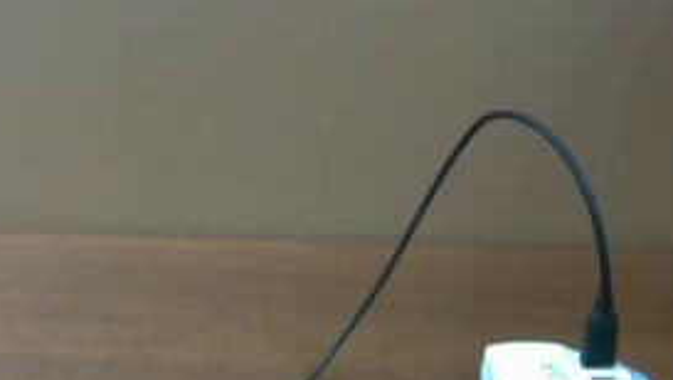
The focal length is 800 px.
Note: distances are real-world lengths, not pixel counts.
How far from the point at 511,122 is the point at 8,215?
0.399 metres

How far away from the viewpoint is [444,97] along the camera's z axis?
1.969 ft

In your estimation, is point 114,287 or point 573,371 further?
point 114,287

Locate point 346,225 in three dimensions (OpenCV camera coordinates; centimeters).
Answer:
(0.7, 2.9, 63.5)

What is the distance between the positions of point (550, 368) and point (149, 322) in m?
0.258

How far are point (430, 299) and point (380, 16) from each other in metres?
0.201

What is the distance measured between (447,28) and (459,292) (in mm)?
185

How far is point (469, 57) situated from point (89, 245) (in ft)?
1.036

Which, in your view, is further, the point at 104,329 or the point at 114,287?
the point at 114,287

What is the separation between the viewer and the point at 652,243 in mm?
643

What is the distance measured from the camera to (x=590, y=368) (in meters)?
0.362

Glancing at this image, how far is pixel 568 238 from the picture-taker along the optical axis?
0.641 meters

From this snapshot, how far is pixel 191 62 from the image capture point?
58.7 centimetres

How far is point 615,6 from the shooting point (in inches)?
22.83

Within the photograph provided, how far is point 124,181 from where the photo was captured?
61.8cm

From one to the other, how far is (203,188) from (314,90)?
0.380 ft

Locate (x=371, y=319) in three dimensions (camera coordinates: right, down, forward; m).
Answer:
(0.022, 0.085, 0.519)

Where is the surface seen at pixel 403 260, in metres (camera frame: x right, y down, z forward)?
(0.049, 0.053, 0.601)

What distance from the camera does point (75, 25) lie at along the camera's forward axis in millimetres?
575

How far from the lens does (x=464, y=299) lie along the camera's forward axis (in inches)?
21.49

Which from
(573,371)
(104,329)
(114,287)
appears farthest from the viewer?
(114,287)

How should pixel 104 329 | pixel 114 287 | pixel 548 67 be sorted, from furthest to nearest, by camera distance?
pixel 548 67, pixel 114 287, pixel 104 329

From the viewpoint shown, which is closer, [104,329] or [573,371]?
[573,371]
